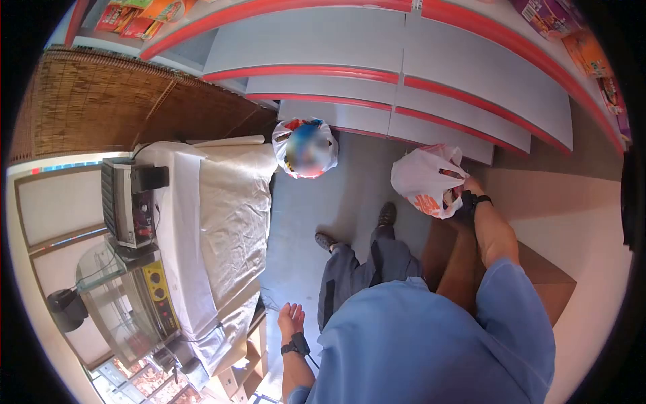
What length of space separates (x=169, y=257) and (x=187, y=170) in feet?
1.244

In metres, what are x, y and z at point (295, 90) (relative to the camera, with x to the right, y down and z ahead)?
(-0.123, -0.493, 0.846)

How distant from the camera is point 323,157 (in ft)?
3.749

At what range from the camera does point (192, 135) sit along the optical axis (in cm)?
103.4

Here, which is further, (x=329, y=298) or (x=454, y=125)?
(x=454, y=125)

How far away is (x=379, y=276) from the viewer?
503mm

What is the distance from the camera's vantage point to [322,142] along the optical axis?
109.4cm

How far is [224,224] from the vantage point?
96.5 centimetres

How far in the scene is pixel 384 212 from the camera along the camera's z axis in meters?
1.329

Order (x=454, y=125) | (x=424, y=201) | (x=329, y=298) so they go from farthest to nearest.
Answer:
(x=424, y=201), (x=454, y=125), (x=329, y=298)

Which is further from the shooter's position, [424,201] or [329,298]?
[424,201]

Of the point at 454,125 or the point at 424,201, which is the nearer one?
the point at 454,125

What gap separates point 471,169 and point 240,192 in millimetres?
1439

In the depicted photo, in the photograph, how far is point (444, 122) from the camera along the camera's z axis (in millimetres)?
699

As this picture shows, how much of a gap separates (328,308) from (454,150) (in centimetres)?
82.9

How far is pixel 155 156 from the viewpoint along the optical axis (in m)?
0.612

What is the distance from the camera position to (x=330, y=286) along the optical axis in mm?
670

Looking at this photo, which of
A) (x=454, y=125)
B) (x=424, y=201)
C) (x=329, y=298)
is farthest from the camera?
(x=424, y=201)

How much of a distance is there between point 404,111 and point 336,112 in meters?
0.482

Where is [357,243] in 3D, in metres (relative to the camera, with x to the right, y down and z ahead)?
(0.236, 0.300, 1.359)

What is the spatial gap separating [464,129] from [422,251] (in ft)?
2.780

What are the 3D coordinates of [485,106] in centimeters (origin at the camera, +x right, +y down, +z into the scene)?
(58.7, -33.3, 51.5)

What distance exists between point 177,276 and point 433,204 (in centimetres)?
116.3
